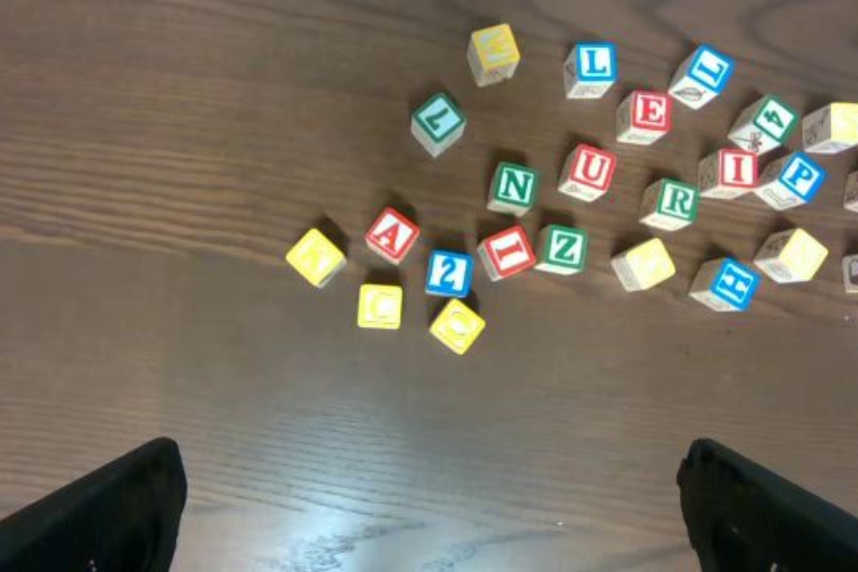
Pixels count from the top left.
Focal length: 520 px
Q: how far do my fingers have to go to hit the wooden block at <493, 53>, each way
Give it in m.
A: 0.049 m to the right, 0.060 m up, 0.354 m forward
